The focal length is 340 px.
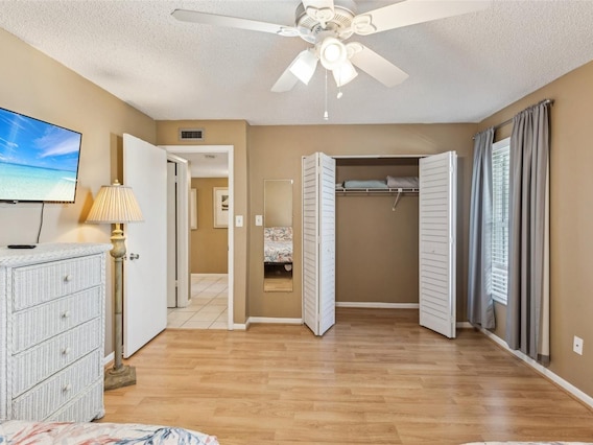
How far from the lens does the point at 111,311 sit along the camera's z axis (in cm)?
308

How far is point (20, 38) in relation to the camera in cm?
209

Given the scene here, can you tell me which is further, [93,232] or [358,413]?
[93,232]

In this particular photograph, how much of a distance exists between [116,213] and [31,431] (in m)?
1.83

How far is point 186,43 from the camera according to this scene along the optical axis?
2.11 metres

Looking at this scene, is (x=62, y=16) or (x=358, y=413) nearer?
(x=62, y=16)

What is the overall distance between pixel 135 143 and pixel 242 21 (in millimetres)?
2193

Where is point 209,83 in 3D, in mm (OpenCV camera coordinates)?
(-706, -1132, 2755)

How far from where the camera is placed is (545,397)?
2436 millimetres

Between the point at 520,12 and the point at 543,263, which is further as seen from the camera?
the point at 543,263

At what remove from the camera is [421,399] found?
7.88ft

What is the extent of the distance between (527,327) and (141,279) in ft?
11.5

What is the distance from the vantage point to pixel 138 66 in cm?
246

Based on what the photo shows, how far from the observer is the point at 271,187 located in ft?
13.3

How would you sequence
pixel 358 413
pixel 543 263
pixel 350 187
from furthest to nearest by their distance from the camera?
pixel 350 187, pixel 543 263, pixel 358 413

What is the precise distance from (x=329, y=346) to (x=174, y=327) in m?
1.85

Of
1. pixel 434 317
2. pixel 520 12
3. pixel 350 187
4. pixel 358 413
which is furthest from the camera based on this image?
pixel 350 187

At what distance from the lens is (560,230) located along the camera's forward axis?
2587 millimetres

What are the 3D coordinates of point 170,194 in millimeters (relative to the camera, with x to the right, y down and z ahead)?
(-1770, -391, 4789)

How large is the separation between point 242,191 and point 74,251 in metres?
2.12

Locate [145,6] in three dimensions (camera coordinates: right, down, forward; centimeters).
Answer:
(-78, -111, 175)

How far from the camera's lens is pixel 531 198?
2.74 m

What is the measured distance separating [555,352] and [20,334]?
3.52 metres
